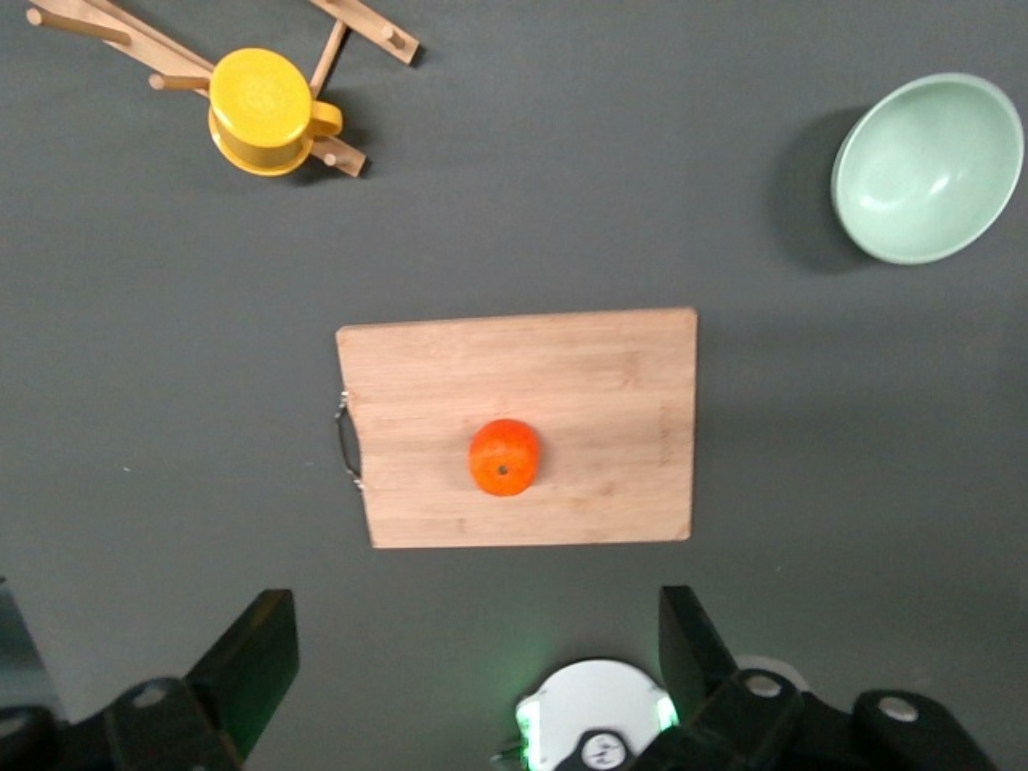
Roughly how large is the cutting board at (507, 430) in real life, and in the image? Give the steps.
True size: about 32.7 cm
Opposite edges: (357, 437), (693, 423)
Apparent size = sqrt((693 - 357)^2 + (437 - 423)^2) = 336 px
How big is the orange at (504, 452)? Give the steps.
True size: about 7.3 cm
Opposite edges: (504, 418), (504, 495)
Apparent size = 495 - 418 = 77 px
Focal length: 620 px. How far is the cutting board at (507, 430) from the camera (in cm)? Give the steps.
Depth = focal length * true size / apparent size = 620 * 32.7 / 336 = 60.3 cm
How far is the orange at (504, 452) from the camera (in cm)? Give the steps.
Depth = focal length * true size / apparent size = 620 * 7.3 / 77 = 58.8 cm
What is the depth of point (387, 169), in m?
0.54
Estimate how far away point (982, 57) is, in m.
0.49
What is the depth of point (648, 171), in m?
0.53
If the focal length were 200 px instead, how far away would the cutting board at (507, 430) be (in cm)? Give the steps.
Depth = focal length * true size / apparent size = 200 * 32.7 / 336 = 19.5 cm
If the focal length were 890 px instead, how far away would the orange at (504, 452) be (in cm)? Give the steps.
Depth = focal length * true size / apparent size = 890 * 7.3 / 77 = 84.4 cm
